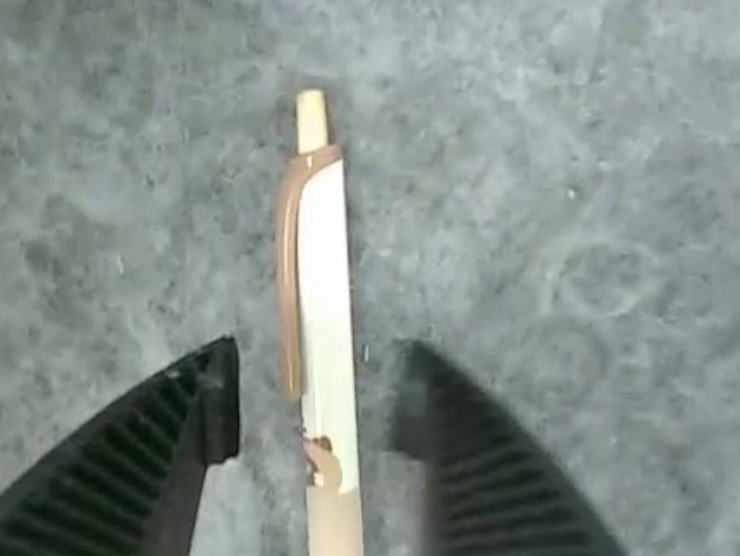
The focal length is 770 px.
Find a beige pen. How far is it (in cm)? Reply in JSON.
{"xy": [319, 243], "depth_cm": 14.9}
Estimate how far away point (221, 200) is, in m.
0.153
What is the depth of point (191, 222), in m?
0.153
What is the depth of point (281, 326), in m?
0.156
